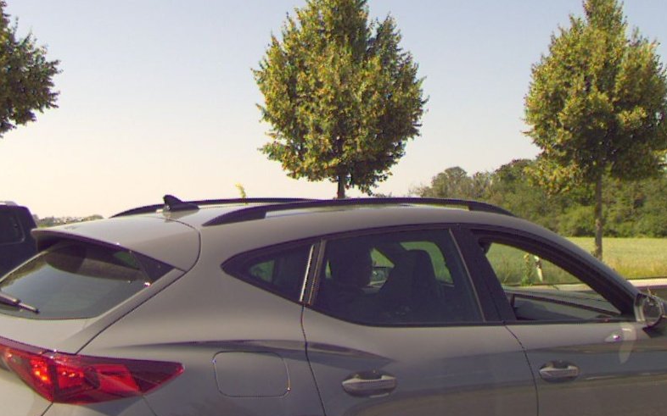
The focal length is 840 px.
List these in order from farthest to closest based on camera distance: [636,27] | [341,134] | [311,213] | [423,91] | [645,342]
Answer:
[636,27]
[423,91]
[341,134]
[645,342]
[311,213]

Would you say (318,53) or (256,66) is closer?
(318,53)

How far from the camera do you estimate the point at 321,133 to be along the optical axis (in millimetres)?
23705

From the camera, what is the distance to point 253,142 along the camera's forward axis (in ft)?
83.7

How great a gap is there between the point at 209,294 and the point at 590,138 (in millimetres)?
32059

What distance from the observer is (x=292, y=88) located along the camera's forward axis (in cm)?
2536

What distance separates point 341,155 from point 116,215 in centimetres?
2146

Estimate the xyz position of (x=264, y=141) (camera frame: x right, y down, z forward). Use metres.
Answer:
(-2.17, -1.98, 25.53)

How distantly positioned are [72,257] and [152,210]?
40cm

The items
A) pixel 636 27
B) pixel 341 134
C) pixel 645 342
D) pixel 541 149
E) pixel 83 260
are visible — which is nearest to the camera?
pixel 83 260

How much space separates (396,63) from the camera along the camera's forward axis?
26.5 meters

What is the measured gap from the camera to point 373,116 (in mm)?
25674

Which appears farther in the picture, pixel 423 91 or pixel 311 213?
pixel 423 91

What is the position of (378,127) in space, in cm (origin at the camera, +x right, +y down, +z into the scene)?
(129, -232, 2547)

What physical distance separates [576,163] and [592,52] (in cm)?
398

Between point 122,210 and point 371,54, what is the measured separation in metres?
21.5

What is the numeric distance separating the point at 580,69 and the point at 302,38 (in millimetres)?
12382

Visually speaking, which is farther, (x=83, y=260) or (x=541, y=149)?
(x=541, y=149)

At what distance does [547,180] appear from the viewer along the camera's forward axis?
3205cm

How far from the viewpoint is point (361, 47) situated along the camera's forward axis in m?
26.1

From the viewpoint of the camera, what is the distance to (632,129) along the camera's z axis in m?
33.4

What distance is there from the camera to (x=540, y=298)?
436 cm

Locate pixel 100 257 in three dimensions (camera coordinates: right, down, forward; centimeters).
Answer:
(-79, 16, 277)
